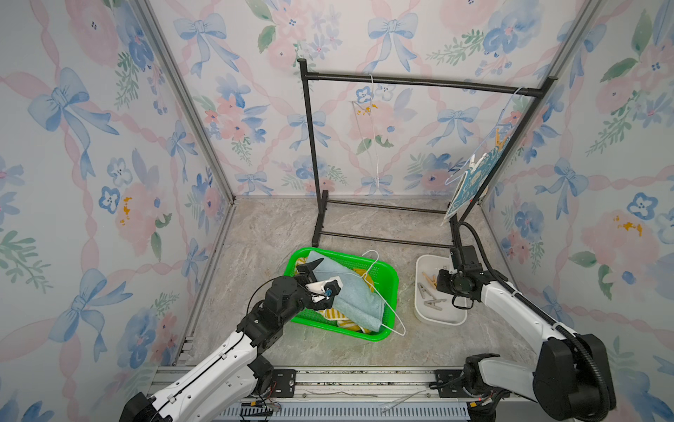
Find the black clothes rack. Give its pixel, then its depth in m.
(456, 245), 1.055 m
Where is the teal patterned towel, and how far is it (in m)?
(471, 180), 0.840 m
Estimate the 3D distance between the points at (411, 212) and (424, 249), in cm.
19.9
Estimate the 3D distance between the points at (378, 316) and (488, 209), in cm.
77.6
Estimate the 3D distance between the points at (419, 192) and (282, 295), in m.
0.912
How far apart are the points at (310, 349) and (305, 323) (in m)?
0.120
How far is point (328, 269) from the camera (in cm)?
90.2
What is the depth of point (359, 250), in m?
1.055
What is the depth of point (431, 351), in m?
0.820
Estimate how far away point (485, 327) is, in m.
0.865
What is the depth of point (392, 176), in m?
1.186
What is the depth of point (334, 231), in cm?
112.8
